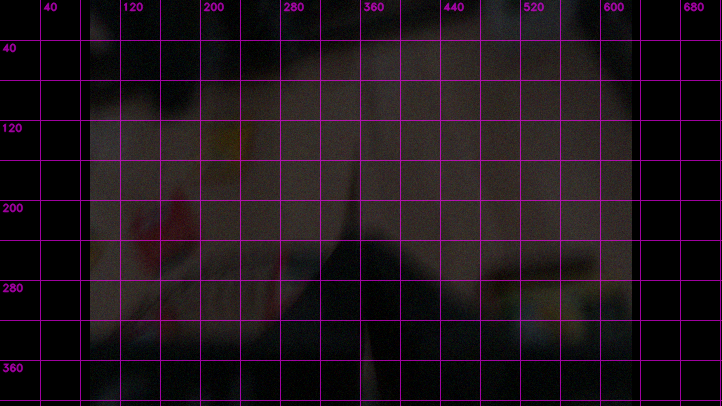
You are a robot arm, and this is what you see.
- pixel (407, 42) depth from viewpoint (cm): 48
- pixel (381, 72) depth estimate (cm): 47
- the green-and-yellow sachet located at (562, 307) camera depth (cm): 29
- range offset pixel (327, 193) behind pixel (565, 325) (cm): 13
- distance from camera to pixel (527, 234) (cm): 37
